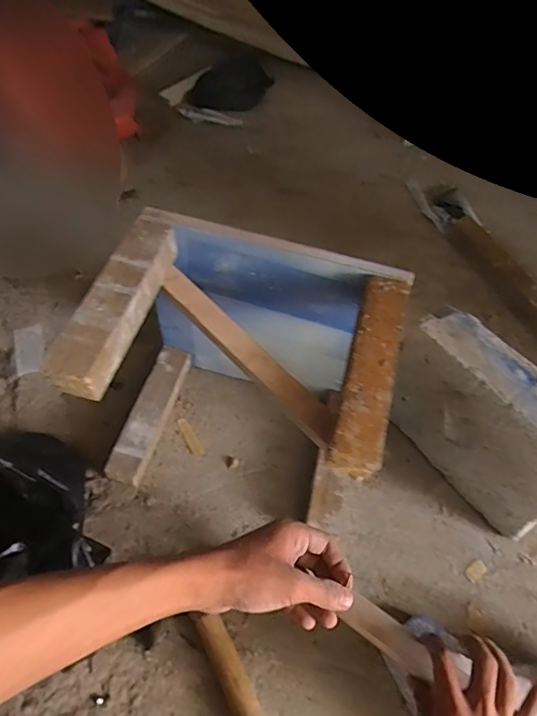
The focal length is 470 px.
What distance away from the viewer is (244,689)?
1.602 ft

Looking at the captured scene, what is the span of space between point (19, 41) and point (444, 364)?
3.597 ft

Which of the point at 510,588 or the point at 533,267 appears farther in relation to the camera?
the point at 533,267

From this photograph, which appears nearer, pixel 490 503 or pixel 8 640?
pixel 8 640

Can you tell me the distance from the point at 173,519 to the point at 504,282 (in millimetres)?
653

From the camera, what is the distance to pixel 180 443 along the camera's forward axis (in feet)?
2.139

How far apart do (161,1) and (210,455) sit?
4.356 feet

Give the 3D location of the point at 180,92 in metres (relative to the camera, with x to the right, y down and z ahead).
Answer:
(-0.208, -0.629, 1.111)

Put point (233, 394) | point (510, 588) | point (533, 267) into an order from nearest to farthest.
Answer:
point (510, 588) → point (233, 394) → point (533, 267)

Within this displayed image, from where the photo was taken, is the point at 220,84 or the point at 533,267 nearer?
the point at 533,267

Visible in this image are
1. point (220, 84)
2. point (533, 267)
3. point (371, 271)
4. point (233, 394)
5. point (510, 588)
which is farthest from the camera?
point (220, 84)

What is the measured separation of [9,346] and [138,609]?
0.547 metres

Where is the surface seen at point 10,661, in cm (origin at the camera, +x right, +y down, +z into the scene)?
(-14.5, 17.0, 26.4)

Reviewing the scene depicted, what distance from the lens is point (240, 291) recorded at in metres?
0.551

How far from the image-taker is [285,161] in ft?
3.339

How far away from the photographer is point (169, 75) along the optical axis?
1.123 metres

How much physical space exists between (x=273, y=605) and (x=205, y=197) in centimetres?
80.1

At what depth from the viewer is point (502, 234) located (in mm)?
929

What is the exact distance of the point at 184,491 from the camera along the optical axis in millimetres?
618

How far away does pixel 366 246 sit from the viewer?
0.881 m

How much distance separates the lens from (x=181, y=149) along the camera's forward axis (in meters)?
1.019

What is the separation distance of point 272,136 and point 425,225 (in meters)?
0.412

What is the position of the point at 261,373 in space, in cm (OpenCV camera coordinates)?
(-0.7, 1.4, 45.0)
